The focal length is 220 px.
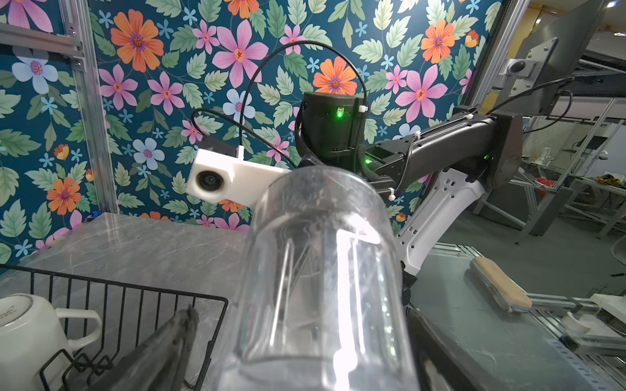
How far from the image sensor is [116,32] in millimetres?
529

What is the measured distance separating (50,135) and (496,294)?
47.07 inches

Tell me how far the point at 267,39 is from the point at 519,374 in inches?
34.74

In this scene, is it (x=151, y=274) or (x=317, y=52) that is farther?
(x=317, y=52)

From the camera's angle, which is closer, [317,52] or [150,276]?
[150,276]

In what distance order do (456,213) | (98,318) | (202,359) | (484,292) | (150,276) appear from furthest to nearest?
(484,292) > (150,276) > (456,213) > (202,359) > (98,318)

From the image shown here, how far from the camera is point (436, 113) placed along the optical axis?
64.4cm

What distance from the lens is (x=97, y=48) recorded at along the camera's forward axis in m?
0.539

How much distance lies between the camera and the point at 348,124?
0.771 feet

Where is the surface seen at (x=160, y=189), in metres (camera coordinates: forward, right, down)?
(0.688, -0.438, -0.024)

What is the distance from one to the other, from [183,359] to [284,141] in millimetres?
610

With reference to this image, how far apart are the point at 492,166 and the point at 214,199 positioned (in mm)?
425

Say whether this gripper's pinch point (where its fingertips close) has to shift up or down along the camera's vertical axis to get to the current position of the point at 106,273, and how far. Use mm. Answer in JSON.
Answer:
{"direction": "down", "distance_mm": 100}

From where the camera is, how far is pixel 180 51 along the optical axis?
0.552m

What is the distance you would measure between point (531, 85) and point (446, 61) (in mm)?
205

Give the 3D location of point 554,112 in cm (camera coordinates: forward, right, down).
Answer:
(48.2, 55.9, -17.6)

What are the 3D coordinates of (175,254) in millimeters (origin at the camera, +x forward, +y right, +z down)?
(549, -311, 132)

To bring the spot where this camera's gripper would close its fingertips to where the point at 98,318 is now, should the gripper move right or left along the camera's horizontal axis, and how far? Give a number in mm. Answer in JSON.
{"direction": "left", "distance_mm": 292}

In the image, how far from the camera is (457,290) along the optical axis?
0.623 meters

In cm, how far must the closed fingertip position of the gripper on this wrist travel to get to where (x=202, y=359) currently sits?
36.8

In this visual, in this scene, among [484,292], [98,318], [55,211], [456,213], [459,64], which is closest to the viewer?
[98,318]

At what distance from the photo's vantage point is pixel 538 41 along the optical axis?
1.862ft

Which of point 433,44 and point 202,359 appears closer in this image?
point 202,359

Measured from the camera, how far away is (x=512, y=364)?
17.89 inches

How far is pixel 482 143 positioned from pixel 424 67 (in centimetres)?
35.6

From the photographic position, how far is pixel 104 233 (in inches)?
22.19

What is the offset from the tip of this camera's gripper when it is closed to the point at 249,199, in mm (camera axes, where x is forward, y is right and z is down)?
(104, -45, -50)
